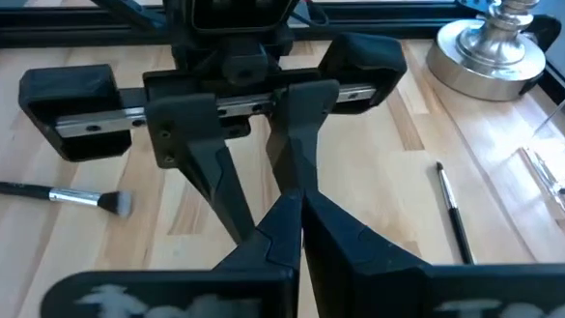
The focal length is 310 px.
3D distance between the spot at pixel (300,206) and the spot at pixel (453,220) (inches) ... 9.4
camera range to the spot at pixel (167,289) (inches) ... 1.3
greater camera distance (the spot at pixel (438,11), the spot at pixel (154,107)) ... spot at pixel (438,11)
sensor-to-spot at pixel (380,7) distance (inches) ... 18.2
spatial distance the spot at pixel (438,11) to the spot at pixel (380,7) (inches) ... 3.5
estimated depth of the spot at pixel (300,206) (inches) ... 3.5
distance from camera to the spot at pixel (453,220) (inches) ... 10.9
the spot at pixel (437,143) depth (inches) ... 13.1
